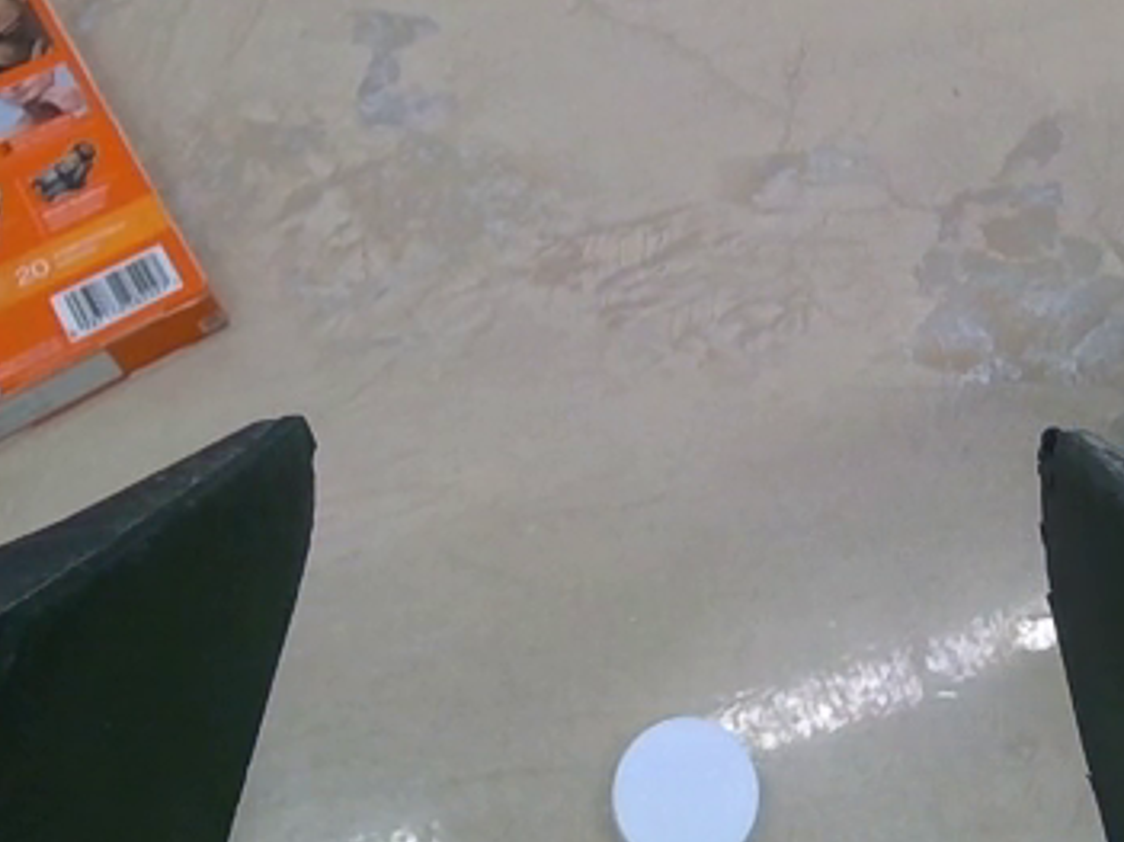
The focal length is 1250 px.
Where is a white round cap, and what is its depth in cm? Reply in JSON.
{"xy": [690, 792], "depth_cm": 32.6}
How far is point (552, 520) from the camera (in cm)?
37.3
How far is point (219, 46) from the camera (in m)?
0.459
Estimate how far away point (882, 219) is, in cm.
43.6
